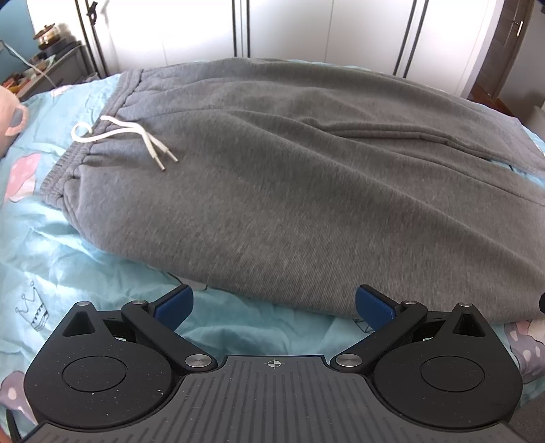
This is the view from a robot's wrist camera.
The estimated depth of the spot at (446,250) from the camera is 20.5 cm.
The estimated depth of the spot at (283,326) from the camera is 18.8 cm.
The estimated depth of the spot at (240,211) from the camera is 22.9 cm.
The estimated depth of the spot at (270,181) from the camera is 24.3 cm.
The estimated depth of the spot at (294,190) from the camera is 23.7 cm.
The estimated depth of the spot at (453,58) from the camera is 98.3 cm.
